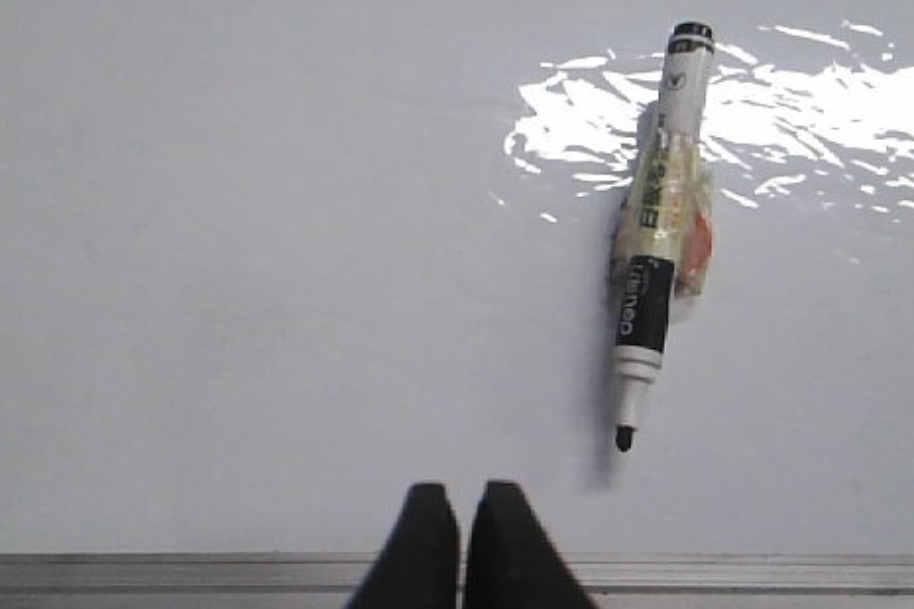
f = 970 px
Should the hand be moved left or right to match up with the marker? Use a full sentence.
Relative to my fingers, the marker is on my right.
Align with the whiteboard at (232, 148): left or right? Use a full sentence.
In this image, the whiteboard sits on the gripper's left.
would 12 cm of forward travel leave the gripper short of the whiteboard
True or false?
true
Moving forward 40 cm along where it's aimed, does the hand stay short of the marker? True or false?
false
